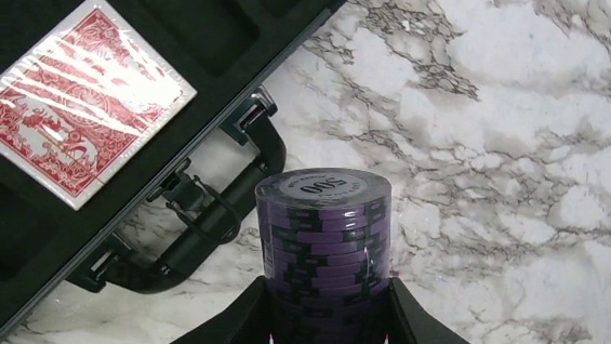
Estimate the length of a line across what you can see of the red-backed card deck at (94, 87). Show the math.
Real size: about 8.9 cm
Edges: (17, 164), (144, 40)
Apparent size = sqrt((144 - 17)^2 + (164 - 40)^2) = 177 px
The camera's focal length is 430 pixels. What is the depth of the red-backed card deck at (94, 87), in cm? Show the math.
Depth = focal length * real size / apparent size = 430 * 8.9 / 177 = 21.6 cm
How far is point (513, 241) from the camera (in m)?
0.414
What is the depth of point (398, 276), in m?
0.371
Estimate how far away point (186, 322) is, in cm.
30.9
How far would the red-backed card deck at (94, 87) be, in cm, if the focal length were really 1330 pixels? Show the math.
Depth = focal length * real size / apparent size = 1330 * 8.9 / 177 = 66.9 cm
